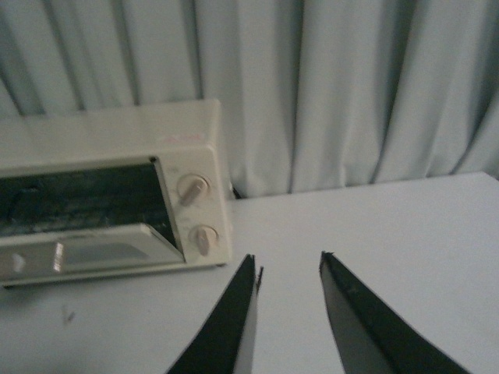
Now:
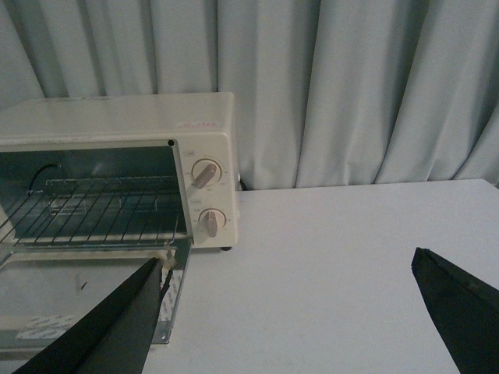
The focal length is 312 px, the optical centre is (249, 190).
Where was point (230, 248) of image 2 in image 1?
[224, 264]
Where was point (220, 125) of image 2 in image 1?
[204, 137]
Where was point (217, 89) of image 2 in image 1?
[201, 96]
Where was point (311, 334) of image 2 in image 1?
[315, 356]
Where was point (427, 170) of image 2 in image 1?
[426, 166]
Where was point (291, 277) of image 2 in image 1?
[290, 292]
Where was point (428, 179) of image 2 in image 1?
[427, 176]
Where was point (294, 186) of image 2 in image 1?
[289, 191]
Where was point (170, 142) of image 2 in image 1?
[152, 159]
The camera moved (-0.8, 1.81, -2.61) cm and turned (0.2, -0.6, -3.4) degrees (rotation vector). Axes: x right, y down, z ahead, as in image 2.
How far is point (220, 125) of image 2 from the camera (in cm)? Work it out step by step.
In image 1: (204, 137)
Lens distortion: small
Without the rotation = (204, 137) rotated by (-0.2, 0.6, 3.4) degrees = (211, 136)
Shift in y = 136 - 125 = 11 px
Pixels from centre = 136 - 190 = -54 px
Depth = (focal length * move down - pixels from centre * move ahead) / shift = (312 * 1.81 - (-54) * (-2.61)) / 11 = (564.72 - 140.94) / 11 = 423.78 / 11 = 38.5 cm
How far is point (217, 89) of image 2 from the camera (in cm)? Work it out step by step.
In image 1: (201, 96)
Lens distortion: small
Without the rotation = (201, 96) rotated by (-0.2, 0.6, 3.4) degrees = (210, 95)
Shift in x = 210 - 217 = -7 px, too small to triangulate
Estimated depth: about 53.6 cm
